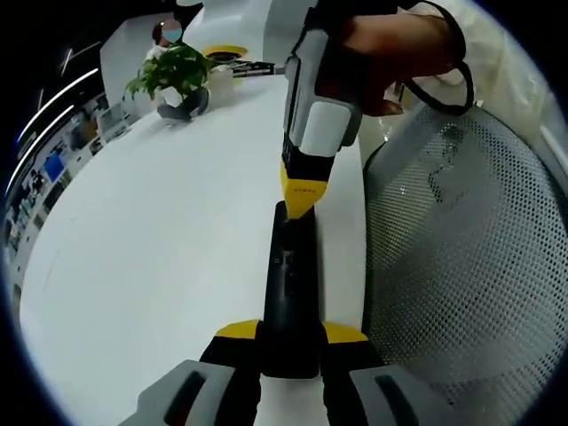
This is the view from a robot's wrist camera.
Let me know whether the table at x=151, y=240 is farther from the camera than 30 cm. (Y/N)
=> N
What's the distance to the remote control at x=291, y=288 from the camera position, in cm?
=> 12.8 cm
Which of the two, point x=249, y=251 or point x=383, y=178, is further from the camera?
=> Point x=383, y=178
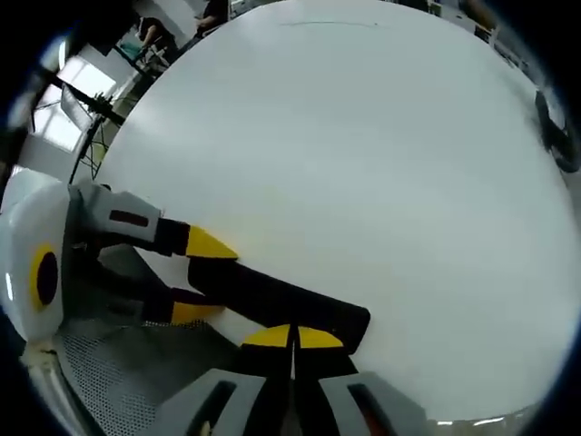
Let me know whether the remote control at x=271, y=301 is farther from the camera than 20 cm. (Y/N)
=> N
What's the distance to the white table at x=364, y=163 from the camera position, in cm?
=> 14.3 cm
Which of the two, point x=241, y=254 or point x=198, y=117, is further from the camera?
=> Point x=198, y=117
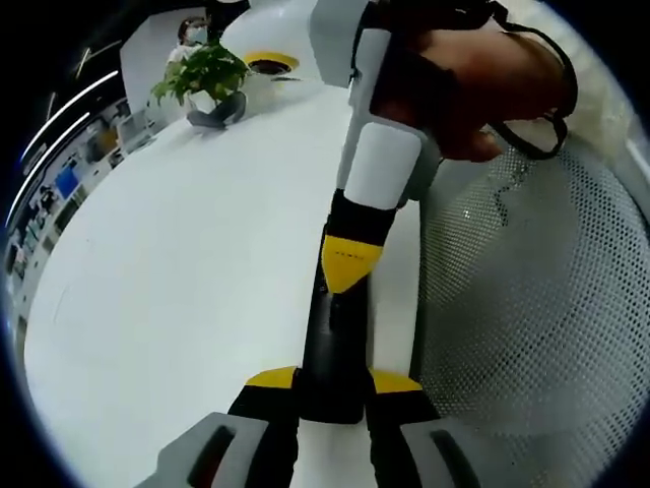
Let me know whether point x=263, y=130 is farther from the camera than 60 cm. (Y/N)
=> N
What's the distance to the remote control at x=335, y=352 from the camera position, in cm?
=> 12.5 cm
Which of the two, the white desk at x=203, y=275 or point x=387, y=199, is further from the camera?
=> The white desk at x=203, y=275
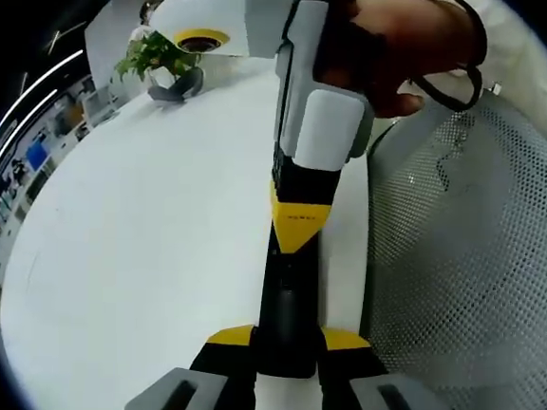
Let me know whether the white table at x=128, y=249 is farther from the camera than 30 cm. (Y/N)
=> N
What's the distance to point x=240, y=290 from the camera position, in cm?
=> 13.9 cm
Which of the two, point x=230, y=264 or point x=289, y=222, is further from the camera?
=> Point x=230, y=264
